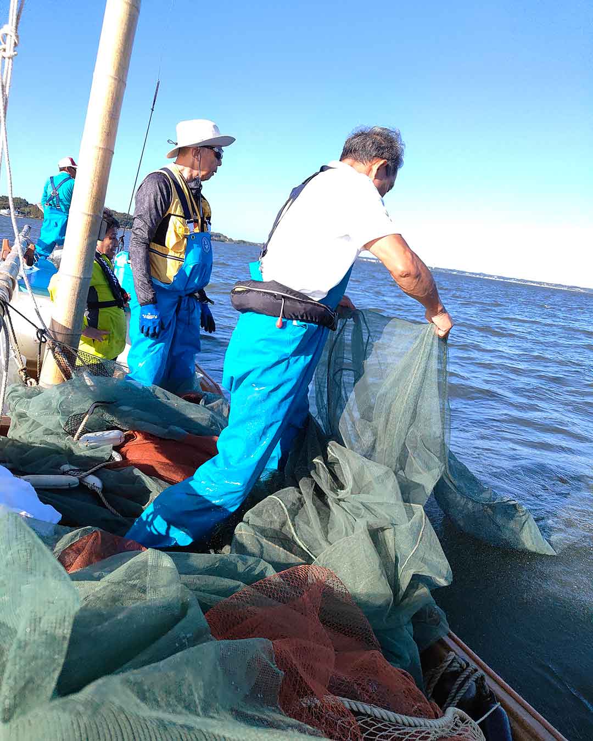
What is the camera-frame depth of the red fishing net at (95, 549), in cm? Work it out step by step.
Edges: (65, 570), (141, 545)
True span across the line of sight ≈ 30.6 cm
Span in the image = √((141 - 65)² + (570 - 545)²) = 80 px
Focal length ≈ 520 px
Depth = focal length × true span / span in the image = 520 × 30.6 / 80 = 198.9 cm
